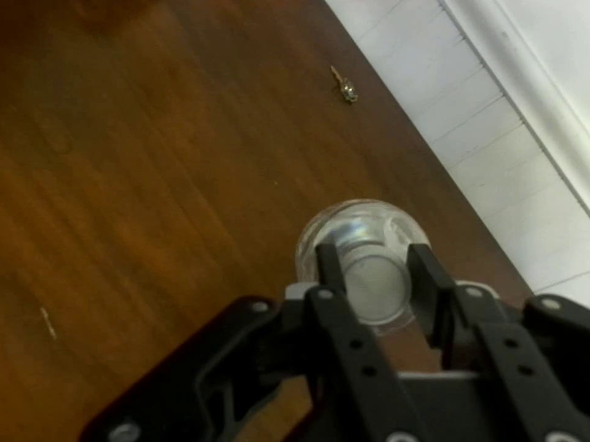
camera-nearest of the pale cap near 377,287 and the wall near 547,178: the pale cap
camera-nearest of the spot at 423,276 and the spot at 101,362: the spot at 423,276
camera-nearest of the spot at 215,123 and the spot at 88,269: the spot at 88,269
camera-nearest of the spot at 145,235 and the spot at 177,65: the spot at 145,235
